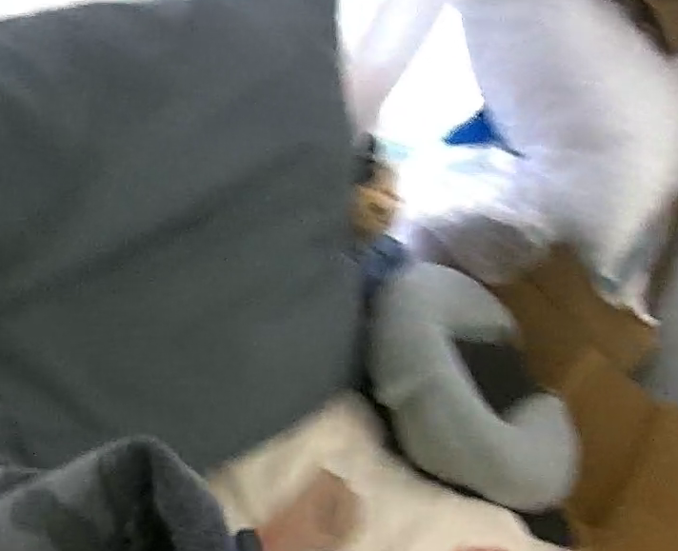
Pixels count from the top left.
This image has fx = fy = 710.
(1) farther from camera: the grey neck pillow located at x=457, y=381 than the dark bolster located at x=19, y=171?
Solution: Yes
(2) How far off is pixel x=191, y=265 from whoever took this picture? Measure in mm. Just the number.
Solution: 582
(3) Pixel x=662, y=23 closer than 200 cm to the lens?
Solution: Yes
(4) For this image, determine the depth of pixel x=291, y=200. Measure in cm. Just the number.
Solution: 65.1
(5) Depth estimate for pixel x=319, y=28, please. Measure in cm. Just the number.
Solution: 67.4
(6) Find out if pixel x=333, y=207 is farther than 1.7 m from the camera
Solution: No
